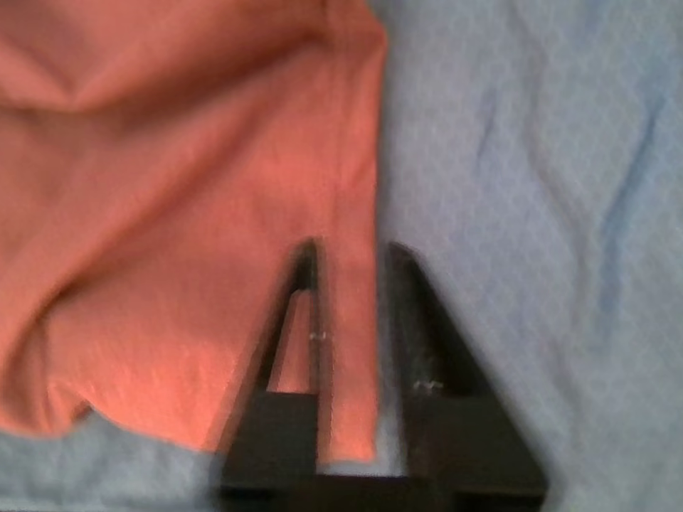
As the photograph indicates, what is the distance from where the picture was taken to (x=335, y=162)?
15.6 cm

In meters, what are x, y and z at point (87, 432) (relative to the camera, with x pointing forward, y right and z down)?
(0.188, -0.110, 0.076)

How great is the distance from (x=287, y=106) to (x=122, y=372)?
112mm

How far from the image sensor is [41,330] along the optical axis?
0.556 feet

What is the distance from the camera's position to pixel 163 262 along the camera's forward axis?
6.50 inches

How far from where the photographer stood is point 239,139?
160 millimetres

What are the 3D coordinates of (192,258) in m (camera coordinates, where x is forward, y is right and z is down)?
(0.164, -0.055, 0.001)

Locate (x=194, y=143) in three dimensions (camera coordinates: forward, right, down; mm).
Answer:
(157, -52, -40)

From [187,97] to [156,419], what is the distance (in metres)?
0.118

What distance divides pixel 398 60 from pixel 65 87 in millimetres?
121

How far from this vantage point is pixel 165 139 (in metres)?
0.159

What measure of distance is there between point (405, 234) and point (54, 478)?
0.623 feet

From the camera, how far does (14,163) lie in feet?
0.560

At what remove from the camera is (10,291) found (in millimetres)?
164

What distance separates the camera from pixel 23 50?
0.159 meters

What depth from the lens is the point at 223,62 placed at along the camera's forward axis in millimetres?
159

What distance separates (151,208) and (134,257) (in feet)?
0.068
